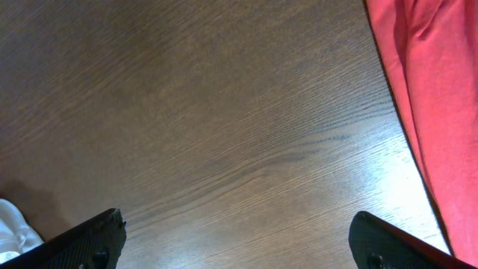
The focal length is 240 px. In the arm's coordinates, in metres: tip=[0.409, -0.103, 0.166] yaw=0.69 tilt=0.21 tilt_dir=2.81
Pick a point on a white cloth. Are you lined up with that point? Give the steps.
White cloth: pixel (20, 239)
Where the gripper would land: (255, 126)
Gap right in the image ~ -0.335 m
Gap up in the image ~ -0.178 m
Image right, in the arm's axes = (cos(yaw), sin(yaw)) = (cos(0.69), sin(0.69)) = (0.771, 0.637)
Image up, in the arm's axes = (-sin(yaw), cos(yaw)) = (-0.637, 0.771)
Move = gap right * image right + gap up * image up = -0.335 * (0.771, 0.637) + (-0.178) * (-0.637, 0.771) = (-0.145, -0.351) m
New position = tip + move = (0.409, -0.103) + (-0.145, -0.351) = (0.264, -0.454) m
Length of the move = sqrt((-0.145)**2 + (-0.351)**2) = 0.380 m
Lined up (within 0.02 m)? 0.380 >= 0.02, so no
